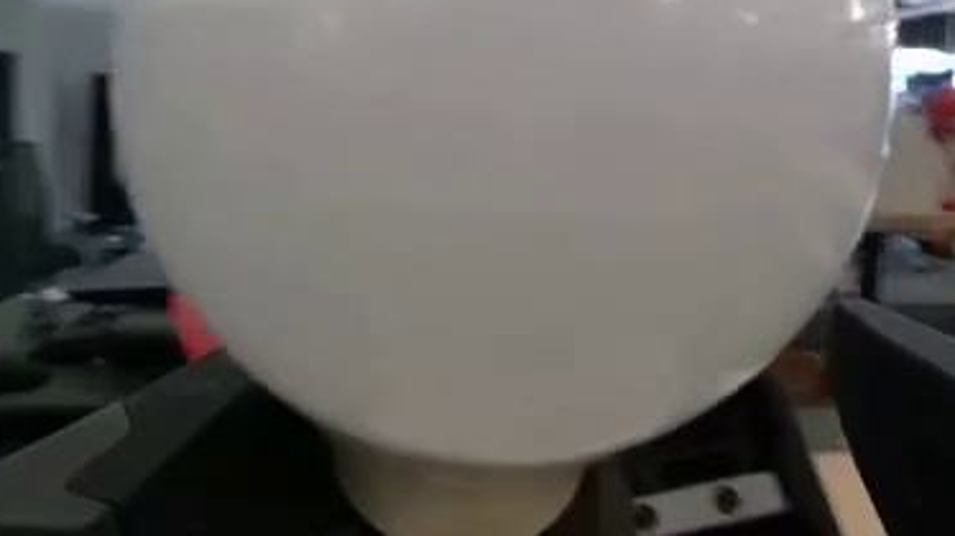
* **fingertip-to-lightbulb lateral offset:** Left 1.1 cm.
* **lens-to-lightbulb distance:** 6.2 cm.
* **gripper-frame vertical shift to the lightbulb:** Up 3.9 cm.
